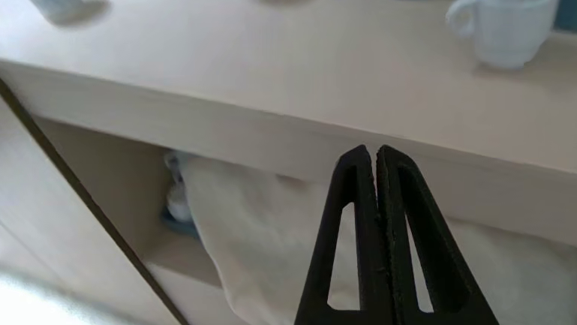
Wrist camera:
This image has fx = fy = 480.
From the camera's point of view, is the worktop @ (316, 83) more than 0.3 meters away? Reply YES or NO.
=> YES
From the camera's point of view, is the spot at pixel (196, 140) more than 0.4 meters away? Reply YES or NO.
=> YES
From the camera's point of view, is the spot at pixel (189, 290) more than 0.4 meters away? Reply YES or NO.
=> YES
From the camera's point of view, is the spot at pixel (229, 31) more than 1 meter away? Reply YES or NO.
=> NO
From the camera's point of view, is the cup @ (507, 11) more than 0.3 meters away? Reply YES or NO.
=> YES
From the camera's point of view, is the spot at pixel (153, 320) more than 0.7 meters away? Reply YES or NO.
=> YES
